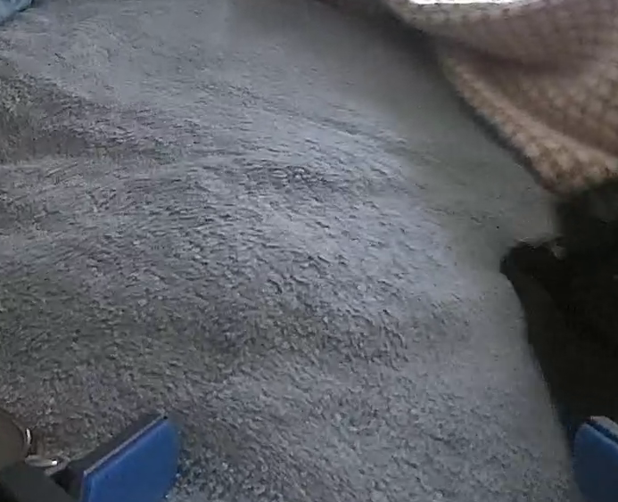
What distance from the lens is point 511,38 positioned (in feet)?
1.27

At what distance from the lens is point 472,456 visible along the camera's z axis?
0.17 metres

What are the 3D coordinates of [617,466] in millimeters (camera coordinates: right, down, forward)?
(57, 41, 111)

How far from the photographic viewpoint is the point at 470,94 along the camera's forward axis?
15.85 inches

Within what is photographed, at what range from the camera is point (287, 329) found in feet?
0.63

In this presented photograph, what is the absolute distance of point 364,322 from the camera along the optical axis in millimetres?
205

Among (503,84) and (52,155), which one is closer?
(52,155)

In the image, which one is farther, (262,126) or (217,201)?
(262,126)

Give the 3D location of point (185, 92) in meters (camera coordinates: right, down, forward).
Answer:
(-0.059, -0.074, 0.304)

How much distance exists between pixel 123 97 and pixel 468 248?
0.535 feet

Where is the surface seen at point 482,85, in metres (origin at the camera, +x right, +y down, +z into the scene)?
(0.110, -0.107, 0.406)

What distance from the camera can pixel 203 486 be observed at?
142mm

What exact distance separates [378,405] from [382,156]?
15.6cm

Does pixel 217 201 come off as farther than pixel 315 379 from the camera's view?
Yes

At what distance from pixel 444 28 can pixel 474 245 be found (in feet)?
0.70

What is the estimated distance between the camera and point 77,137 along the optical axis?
24.8 cm

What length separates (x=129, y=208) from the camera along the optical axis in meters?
0.22

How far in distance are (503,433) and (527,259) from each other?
97 millimetres

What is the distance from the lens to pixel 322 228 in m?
0.24

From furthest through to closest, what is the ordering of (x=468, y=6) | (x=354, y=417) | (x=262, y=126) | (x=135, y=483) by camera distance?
(x=468, y=6) > (x=262, y=126) > (x=354, y=417) > (x=135, y=483)

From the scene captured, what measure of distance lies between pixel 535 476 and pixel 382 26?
1.286 feet

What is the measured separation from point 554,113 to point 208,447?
29.8 centimetres

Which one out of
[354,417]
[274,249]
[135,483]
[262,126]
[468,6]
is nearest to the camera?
[135,483]
